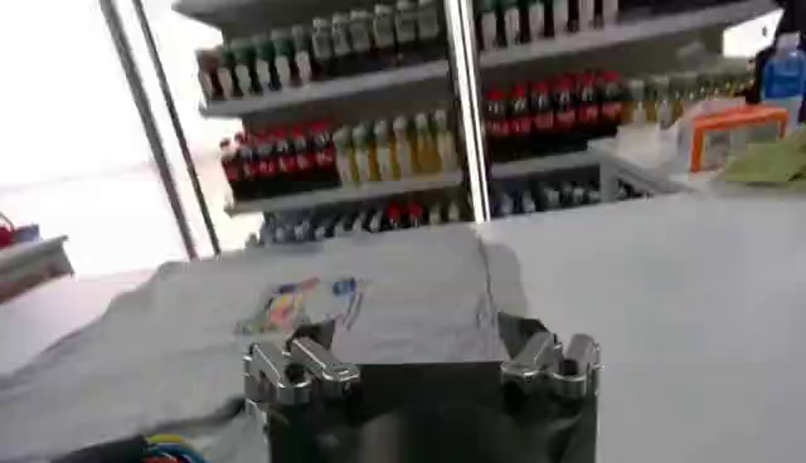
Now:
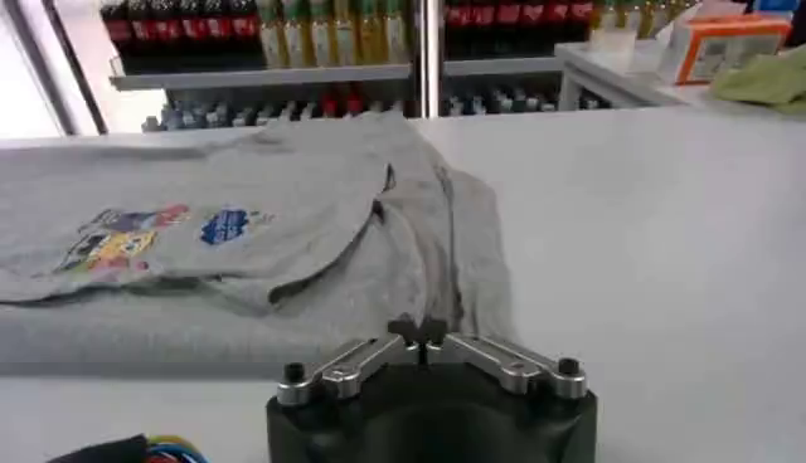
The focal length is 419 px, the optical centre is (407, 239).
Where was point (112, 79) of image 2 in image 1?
[226, 211]
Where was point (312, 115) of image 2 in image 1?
[381, 221]
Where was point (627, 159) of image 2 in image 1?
[626, 249]
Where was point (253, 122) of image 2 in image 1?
[331, 232]
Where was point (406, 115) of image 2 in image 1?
[462, 213]
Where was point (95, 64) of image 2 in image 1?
[211, 196]
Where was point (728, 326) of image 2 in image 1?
[668, 380]
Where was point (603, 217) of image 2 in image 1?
[592, 300]
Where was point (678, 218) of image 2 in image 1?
[654, 297]
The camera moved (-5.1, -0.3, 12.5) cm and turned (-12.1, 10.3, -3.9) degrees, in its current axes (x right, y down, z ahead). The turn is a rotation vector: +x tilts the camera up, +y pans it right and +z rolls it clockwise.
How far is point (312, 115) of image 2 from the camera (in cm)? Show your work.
Match in image 1: (381, 221)
Lens distortion: small
Corrected for the turn = (381, 221) rotated by (12.1, -10.3, 3.9) degrees = (306, 124)
Disparity in y = 124 - 115 = 9 px, too small to triangulate
Depth by eye ≈ 135.4 cm
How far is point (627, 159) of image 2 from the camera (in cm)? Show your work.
Match in image 1: (626, 249)
Lens distortion: small
Corrected for the turn = (626, 249) rotated by (12.1, -10.3, 3.9) degrees = (541, 174)
Disparity in x = 541 - 627 = -86 px
Pixels from centre = 541 - 407 = 134 px
Depth = (focal length * move right - pixels from centre * move ahead) / disparity = (419 * (-5.1) - 134 * 12.5) / (-86) = (-2136.9 - 1675) / (-86) = -3811.9 / (-86) = 44.3 cm
